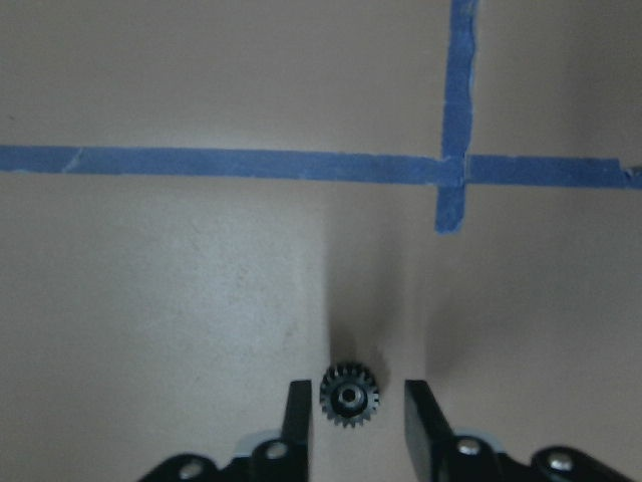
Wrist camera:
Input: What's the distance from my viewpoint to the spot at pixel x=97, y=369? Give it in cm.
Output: 18.8
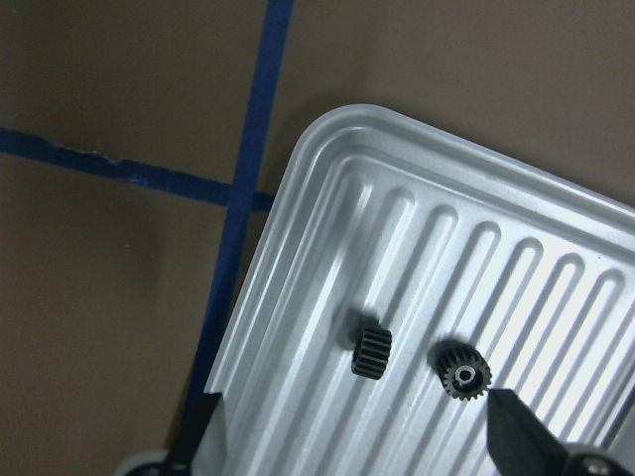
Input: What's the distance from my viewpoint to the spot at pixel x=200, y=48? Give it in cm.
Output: 18.5
